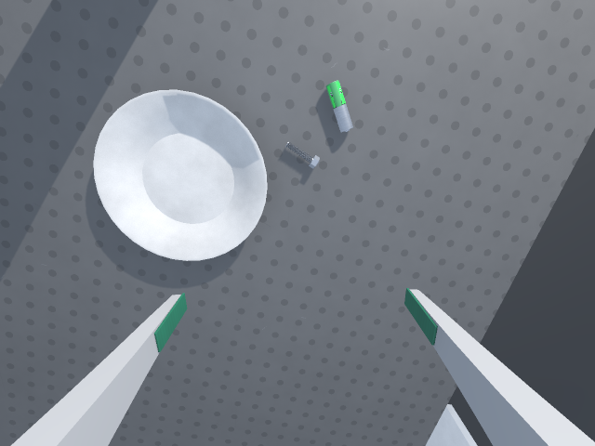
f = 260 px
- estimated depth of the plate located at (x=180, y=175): 0.301 metres
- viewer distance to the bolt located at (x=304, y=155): 0.294 metres
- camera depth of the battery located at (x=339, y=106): 0.277 metres
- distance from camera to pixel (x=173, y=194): 0.307 metres
